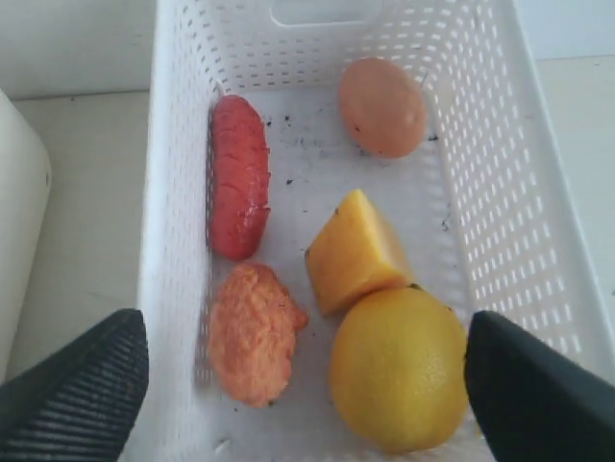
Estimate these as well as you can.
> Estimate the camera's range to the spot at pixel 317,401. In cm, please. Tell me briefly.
Looking through the camera, the spot at pixel 317,401 is about 21.8 centimetres away.
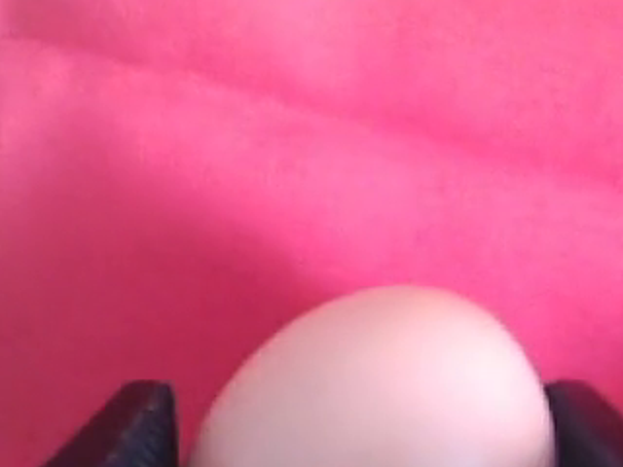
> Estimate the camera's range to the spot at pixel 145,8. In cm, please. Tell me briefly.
Looking through the camera, the spot at pixel 145,8 is about 13.7 centimetres away.
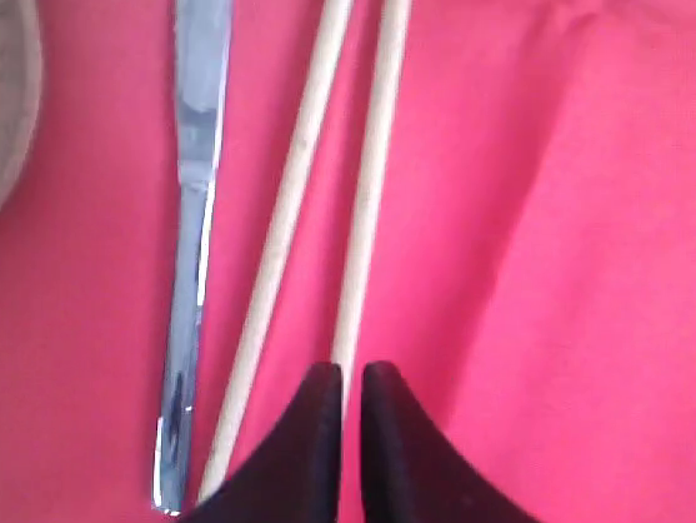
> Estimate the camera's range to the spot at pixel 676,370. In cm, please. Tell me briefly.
Looking through the camera, the spot at pixel 676,370 is about 17.2 centimetres away.
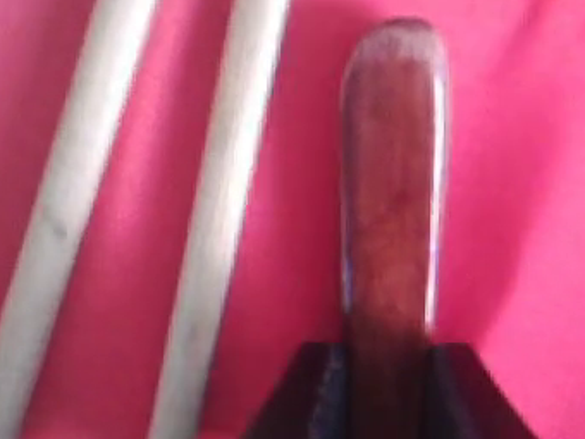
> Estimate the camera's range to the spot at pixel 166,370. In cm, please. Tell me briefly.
Looking through the camera, the spot at pixel 166,370 is about 12.6 centimetres away.
